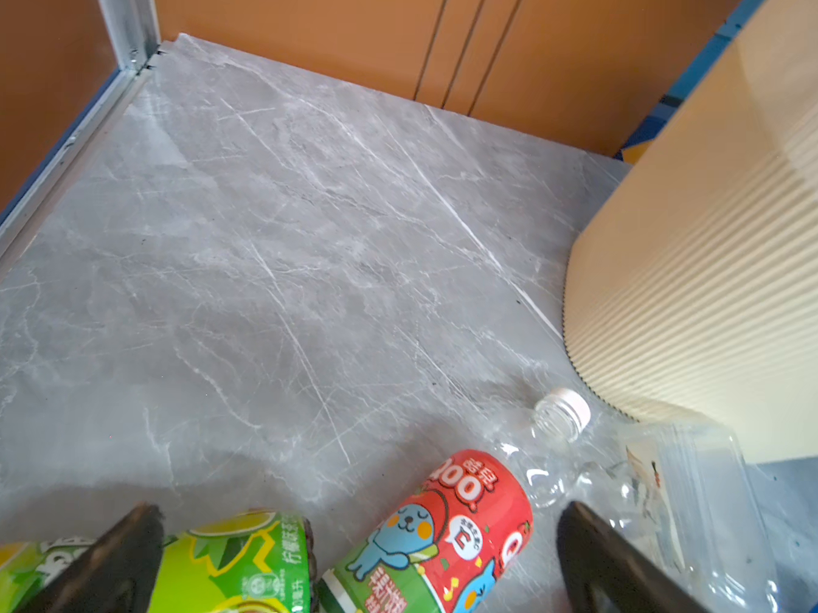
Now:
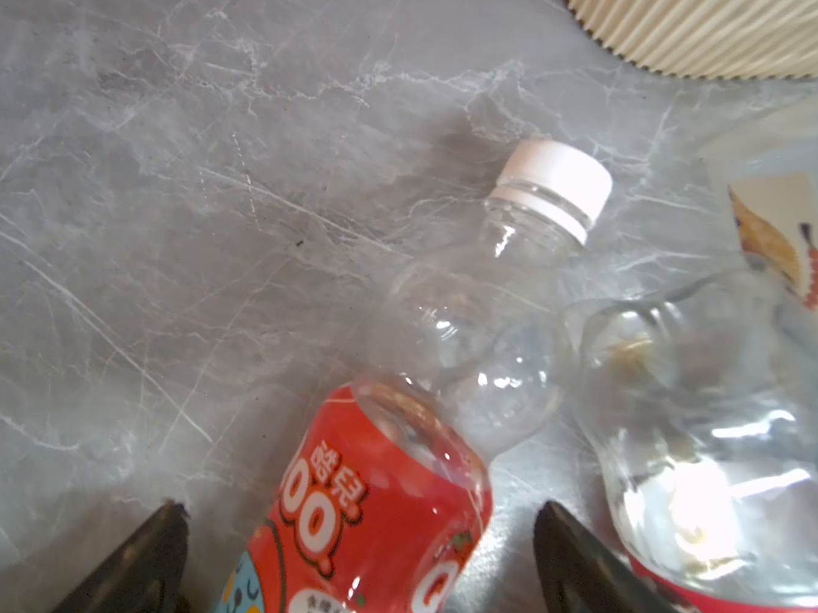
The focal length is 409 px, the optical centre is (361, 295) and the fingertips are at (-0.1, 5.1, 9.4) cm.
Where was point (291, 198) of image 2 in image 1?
[435, 362]
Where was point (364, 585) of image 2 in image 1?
[490, 522]
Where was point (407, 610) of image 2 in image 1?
[501, 550]
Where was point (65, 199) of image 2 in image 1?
[318, 300]
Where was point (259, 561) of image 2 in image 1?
[426, 503]
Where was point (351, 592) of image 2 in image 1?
[483, 523]
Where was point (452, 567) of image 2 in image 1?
[520, 540]
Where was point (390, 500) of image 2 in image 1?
[507, 488]
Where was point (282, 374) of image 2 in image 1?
[404, 444]
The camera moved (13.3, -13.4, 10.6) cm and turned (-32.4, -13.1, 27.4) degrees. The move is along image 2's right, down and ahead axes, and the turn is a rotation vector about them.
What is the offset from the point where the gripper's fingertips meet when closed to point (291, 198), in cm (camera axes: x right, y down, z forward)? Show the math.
Same point in image 1: (435, 362)
Lens distortion: small
With the camera's turn undone = (435, 362) rotated by (32.4, 13.1, -27.4) degrees = (515, 47)
Shift in x = 515 − 291 = 224 px
Pixels from centre = 515 − 361 = 154 px
Depth = (focal length × move right − pixels from centre × move ahead) / shift = (409 × 13.3 − 154 × 10.6) / 224 = (5439.7 − 1632.4) / 224 = 3807.3 / 224 = 17.0 cm
Right of the camera ≈ -2.9 cm
Down from the camera ≈ -3.7 cm
From the fingertips = (right, down, depth) − fingertips = (-2.9, -3.7, 17.0) − (-0.1, 5.1, 9.4) = (-2.8, -8.8, 7.6) cm
Between the fingers? no
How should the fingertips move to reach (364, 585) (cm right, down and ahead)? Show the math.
Same point in image 1: (490, 522)
Lens distortion: small
With the camera's turn undone = (490, 522) rotated by (32.4, 13.1, -27.4) degrees = (624, 182)
Shift in y = 182 − 585 = -403 px
Pixels from centre = 182 − 295 = -113 px
Depth = (focal length × move down − pixels from centre × move ahead) / shift = (409 × (-13.4) − (-113) × 10.6) / (-403) = (-5480.6 − (-1197.8)) / (-403) = -4282.8 / (-403) = 10.6 cm
Right of the camera ≈ 0.1 cm
Down from the camera ≈ 7.0 cm
From the fingertips = (right, down, depth) − fingertips = (0.1, 7.0, 10.6) − (-0.1, 5.1, 9.4) = (0.2, 1.9, 1.2) cm
Between the fingers? no
